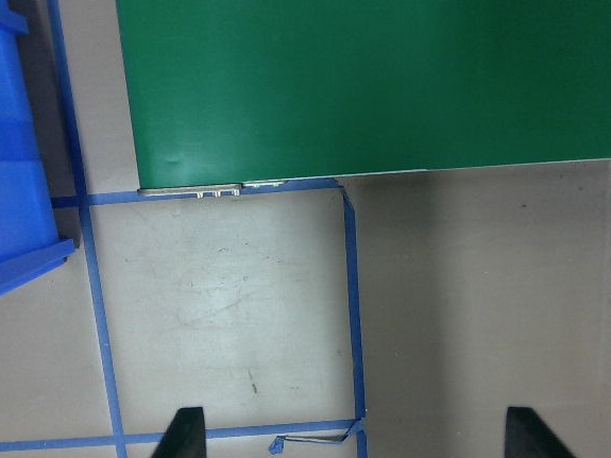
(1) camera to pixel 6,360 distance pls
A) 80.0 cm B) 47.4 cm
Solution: B)
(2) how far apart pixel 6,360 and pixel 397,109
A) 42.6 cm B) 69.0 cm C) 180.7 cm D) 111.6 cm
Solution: A)
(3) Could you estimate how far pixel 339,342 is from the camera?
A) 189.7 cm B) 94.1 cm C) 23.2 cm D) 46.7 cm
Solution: D)
